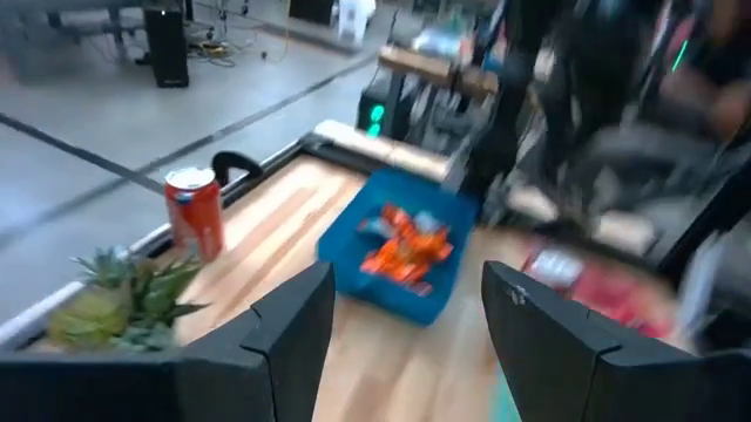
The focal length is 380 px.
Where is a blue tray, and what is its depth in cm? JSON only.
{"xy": [394, 186], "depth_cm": 68.5}
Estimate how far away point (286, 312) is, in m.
0.072
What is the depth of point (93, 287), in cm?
37.1
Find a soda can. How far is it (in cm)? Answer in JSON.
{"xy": [191, 186], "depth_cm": 45.9}
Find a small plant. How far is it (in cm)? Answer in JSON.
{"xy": [121, 315], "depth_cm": 35.6}
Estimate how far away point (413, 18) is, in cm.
528.3
